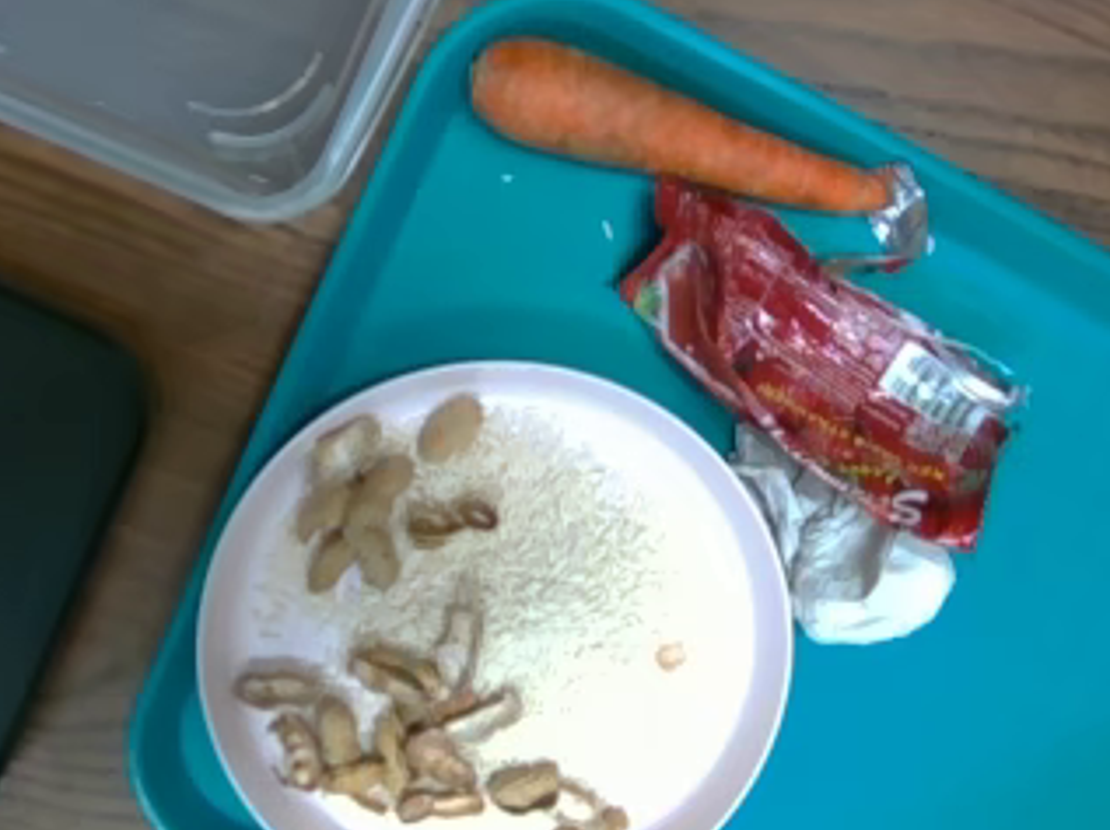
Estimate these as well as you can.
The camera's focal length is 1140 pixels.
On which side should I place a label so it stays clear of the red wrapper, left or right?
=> Left.
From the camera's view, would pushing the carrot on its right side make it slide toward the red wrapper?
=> No.
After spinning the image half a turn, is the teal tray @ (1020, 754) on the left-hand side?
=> Yes.
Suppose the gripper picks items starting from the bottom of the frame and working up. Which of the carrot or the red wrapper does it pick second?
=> The carrot.
